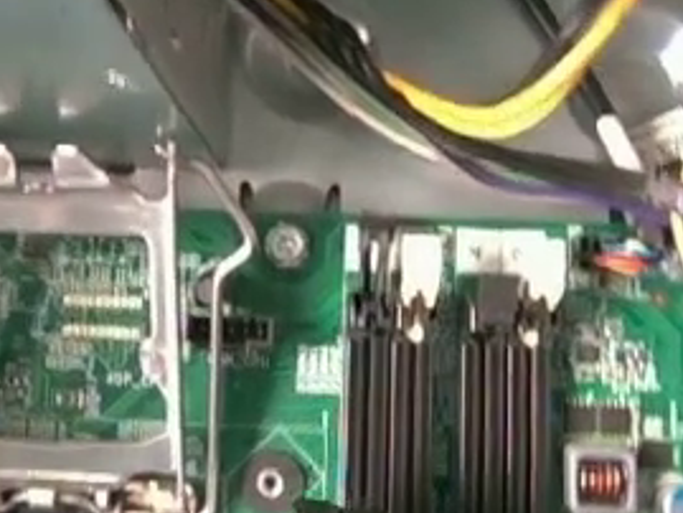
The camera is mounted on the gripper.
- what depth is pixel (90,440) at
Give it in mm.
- 184 mm
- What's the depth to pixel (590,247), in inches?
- 7 in
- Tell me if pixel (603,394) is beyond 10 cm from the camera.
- Yes
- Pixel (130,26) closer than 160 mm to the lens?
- Yes
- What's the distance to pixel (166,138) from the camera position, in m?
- 0.16 m
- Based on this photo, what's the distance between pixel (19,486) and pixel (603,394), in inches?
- 4 in
